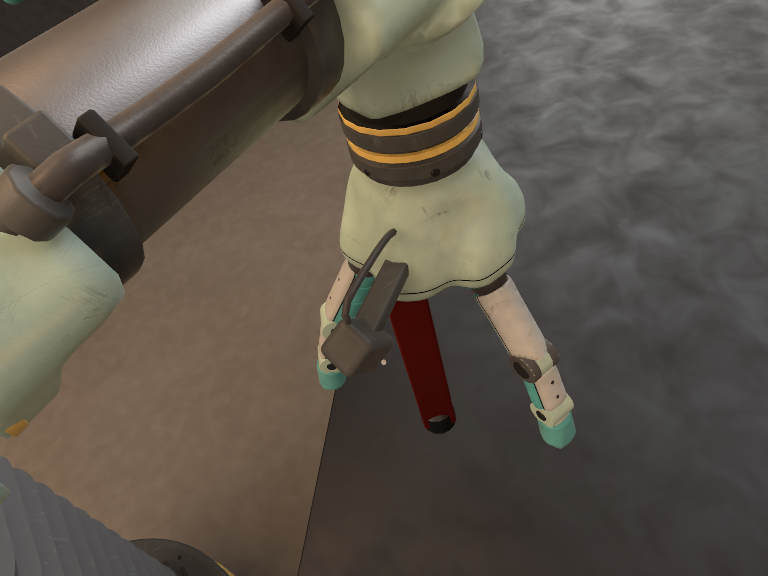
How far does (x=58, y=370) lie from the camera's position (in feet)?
0.36

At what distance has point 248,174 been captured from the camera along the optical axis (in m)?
2.44

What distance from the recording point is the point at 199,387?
1.72 meters

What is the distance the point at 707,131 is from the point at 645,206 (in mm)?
160

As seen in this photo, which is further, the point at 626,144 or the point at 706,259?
the point at 626,144

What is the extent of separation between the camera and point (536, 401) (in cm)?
29.9

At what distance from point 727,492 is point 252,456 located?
50.38 inches

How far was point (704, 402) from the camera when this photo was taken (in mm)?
484

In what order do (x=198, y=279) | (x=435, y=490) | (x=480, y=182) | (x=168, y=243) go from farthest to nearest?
(x=168, y=243)
(x=198, y=279)
(x=435, y=490)
(x=480, y=182)

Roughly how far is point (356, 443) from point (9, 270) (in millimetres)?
455

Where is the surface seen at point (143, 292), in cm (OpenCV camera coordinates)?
(-86.1, 1.6, 206.8)

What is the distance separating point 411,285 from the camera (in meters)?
0.26

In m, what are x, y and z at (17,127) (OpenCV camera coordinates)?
(-0.063, -0.028, 0.099)

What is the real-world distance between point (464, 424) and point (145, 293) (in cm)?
180.3

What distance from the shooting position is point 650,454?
465 millimetres

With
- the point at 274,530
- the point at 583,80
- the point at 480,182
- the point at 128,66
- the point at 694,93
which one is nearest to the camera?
the point at 128,66

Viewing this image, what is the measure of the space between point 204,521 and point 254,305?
0.70 metres

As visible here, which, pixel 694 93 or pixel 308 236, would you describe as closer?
pixel 694 93

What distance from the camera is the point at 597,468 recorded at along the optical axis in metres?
0.47

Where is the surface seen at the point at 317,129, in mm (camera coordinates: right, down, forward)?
(-296, -706, 2572)

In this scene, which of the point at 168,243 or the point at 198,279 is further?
the point at 168,243

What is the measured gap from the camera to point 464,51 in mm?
217

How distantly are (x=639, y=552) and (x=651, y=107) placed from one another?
583 millimetres
